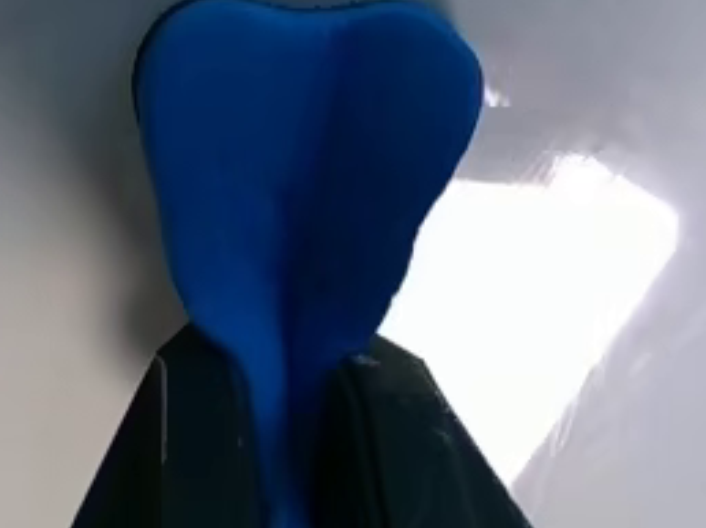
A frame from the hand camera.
Query: Which of these two is further from the camera: the point at column 195, row 15, the point at column 113, row 310? Reply in plain English.
Result: The point at column 113, row 310 is deeper.
Query: whether the point at column 704, row 228 is farther from the viewer than the point at column 258, row 406
Result: yep
Query: For the log: distance between the eraser near column 299, row 190 and the point at column 597, row 310? Round it. Reply in plain English.
Result: About 0.05 meters, straight-line.
Query: Is it the point at column 597, row 310 or the eraser near column 299, row 190 that's closer to the camera? Reply in plain English.
Result: The eraser near column 299, row 190 is nearer the lens.
Query: Roughly how far is the point at column 677, row 428 from the point at column 704, row 228 in the actual scene? Round it. Reply in plain English.
Result: My estimate is 0.03 meters.
